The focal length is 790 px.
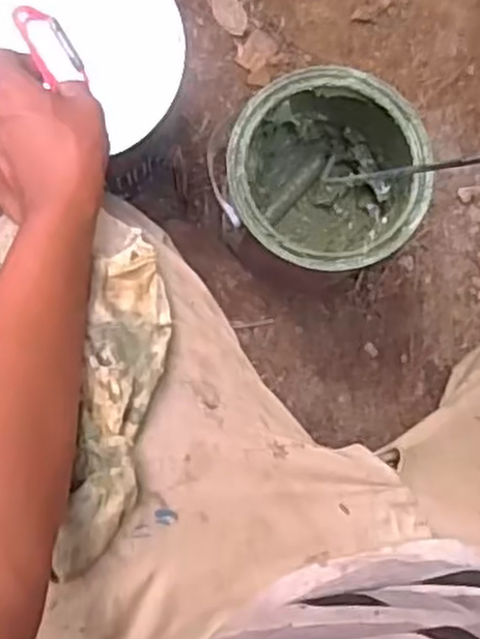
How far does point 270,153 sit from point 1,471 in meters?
0.483

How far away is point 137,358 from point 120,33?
276 millimetres

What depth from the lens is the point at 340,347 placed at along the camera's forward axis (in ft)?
2.652

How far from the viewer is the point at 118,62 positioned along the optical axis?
616 mm

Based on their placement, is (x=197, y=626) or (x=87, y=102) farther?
(x=87, y=102)

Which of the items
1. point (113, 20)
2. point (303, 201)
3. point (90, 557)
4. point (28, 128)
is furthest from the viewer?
point (303, 201)

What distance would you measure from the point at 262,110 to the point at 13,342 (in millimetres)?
309

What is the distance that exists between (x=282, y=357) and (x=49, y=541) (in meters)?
0.445

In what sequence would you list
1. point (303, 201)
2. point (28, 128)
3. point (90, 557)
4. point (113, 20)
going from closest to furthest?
1. point (90, 557)
2. point (28, 128)
3. point (113, 20)
4. point (303, 201)

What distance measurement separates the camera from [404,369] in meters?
0.814

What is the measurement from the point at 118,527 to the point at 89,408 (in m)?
0.068

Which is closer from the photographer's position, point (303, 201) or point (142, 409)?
point (142, 409)

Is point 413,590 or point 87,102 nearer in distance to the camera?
point 413,590

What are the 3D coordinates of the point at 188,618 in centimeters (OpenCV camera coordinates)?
(-2.8, 16.6, 45.7)

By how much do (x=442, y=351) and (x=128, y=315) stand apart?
42.0cm

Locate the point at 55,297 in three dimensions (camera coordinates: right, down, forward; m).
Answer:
(-0.103, -0.013, 0.452)

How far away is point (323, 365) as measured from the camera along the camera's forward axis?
80.8cm

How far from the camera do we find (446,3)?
820 mm

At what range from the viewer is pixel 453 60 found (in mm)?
821

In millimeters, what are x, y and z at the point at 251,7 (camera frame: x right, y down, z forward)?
(12, -329, 818)

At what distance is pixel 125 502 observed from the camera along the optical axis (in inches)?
17.48

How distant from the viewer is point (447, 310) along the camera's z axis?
82.2 centimetres

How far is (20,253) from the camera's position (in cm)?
46.3
